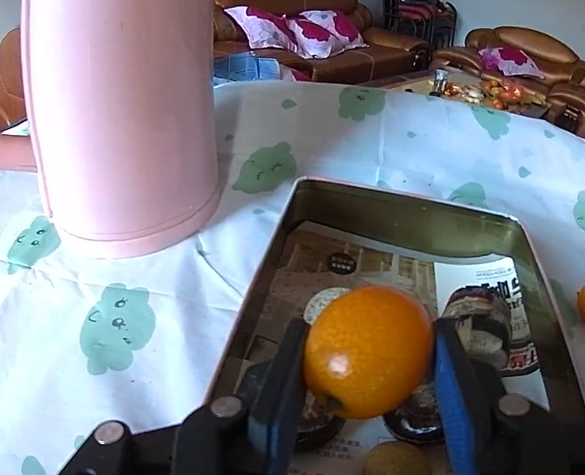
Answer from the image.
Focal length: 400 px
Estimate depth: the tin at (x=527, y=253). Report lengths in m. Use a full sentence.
In this image, the depth of the tin at (x=527, y=253) is roughly 0.210 m.
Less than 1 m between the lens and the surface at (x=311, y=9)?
nope
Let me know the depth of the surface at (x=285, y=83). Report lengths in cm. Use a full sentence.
The camera sees the surface at (x=285, y=83) at a depth of 37.7 cm.
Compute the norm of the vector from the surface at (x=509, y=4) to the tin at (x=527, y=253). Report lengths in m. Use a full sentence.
The real-world distance between the surface at (x=509, y=4) and the tin at (x=527, y=253) is approximately 4.291 m.
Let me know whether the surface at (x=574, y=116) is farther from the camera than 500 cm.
nope
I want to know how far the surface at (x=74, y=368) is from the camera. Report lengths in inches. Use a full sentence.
The distance from the camera to the surface at (x=74, y=368) is 7.0 in.
